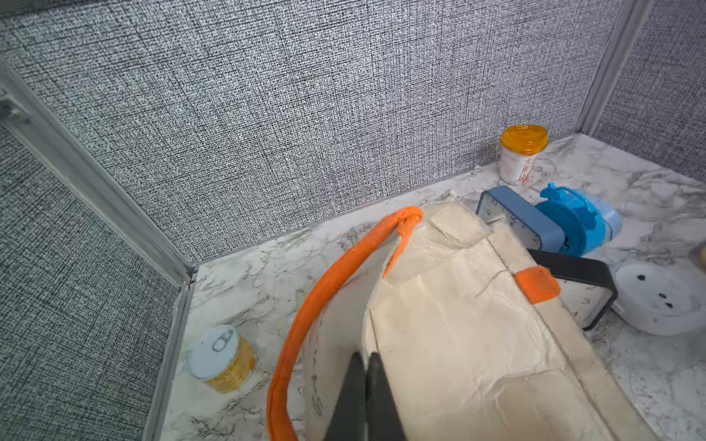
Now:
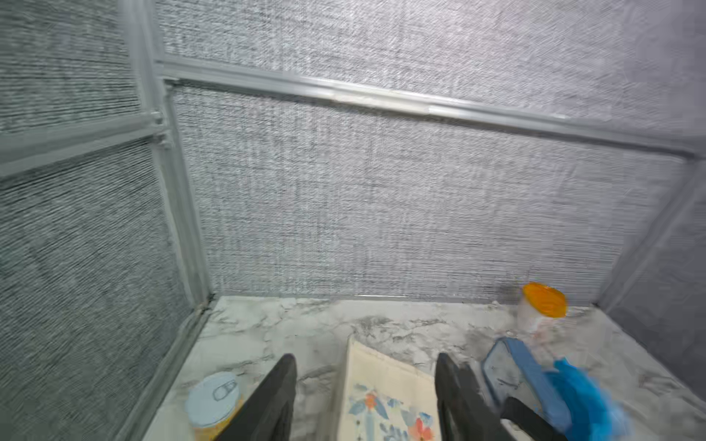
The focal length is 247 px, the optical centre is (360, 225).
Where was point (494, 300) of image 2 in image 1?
[476, 165]
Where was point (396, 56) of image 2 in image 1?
out of view
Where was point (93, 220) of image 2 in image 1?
out of view
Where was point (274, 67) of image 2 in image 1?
out of view
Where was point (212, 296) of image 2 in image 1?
[192, 269]
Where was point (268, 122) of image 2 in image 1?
[134, 37]
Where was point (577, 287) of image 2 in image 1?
[557, 119]
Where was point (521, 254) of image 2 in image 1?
[493, 103]
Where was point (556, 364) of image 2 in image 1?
[543, 192]
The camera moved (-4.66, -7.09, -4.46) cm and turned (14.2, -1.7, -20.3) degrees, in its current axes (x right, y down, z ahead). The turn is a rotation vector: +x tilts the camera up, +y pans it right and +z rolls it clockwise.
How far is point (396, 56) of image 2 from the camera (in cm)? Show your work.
In image 1: out of view, so can't triangulate
Depth by eye ≈ 44.5 cm
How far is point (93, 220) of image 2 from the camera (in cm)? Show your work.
In image 1: out of view, so can't triangulate
Depth by eye ≈ 35.2 cm
